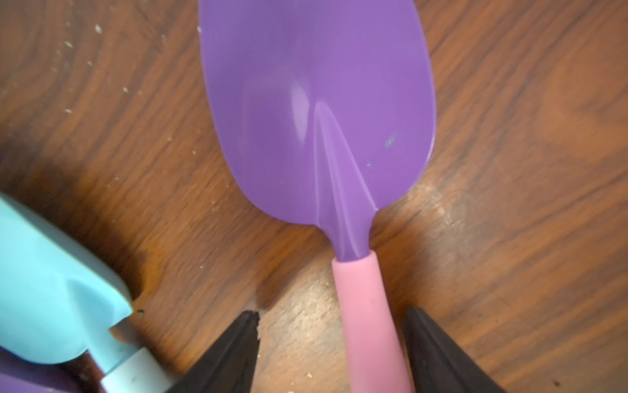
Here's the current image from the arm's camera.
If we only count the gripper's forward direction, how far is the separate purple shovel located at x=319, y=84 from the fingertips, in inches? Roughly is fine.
Approximately 1 in
